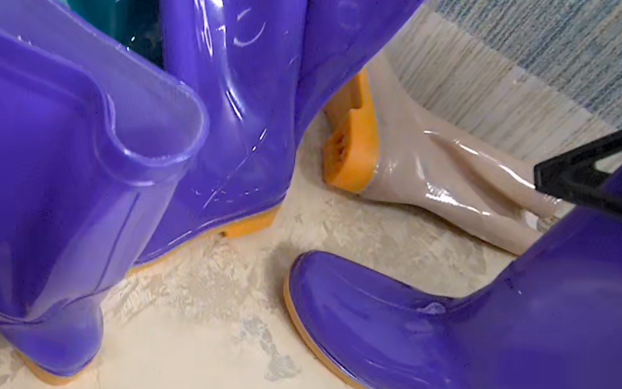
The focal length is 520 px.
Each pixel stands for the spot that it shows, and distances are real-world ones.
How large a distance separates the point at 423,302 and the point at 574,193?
0.152 metres

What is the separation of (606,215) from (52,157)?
29.2cm

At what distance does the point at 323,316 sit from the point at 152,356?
0.481 feet

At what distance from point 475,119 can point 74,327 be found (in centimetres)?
56.3

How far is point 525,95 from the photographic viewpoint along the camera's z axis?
699mm

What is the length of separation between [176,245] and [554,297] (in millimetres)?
257

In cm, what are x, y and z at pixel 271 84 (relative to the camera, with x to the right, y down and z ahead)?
(-3.7, -8.7, 46.3)

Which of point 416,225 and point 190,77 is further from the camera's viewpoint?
point 416,225

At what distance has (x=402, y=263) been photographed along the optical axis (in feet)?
1.921

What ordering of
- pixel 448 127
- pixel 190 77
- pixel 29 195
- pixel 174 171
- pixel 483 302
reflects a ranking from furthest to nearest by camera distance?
pixel 448 127
pixel 483 302
pixel 190 77
pixel 29 195
pixel 174 171

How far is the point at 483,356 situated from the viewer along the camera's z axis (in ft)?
1.409

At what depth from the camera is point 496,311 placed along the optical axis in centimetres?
42.0

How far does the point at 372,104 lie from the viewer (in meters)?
0.610

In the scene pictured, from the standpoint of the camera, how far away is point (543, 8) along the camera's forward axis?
2.140 ft

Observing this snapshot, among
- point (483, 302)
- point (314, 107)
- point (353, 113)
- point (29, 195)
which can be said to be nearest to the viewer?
point (29, 195)

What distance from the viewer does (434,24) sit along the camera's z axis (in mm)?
711

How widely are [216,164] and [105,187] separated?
24.6cm

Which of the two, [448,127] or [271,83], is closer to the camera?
[271,83]

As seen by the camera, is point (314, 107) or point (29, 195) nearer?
point (29, 195)

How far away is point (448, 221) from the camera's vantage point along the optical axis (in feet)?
2.078

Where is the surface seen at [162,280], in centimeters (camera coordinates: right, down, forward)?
(-13.0, 7.1, 45.1)

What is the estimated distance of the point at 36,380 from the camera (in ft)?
1.158

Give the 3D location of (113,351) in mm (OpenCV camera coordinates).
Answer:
(-156, 119, 395)
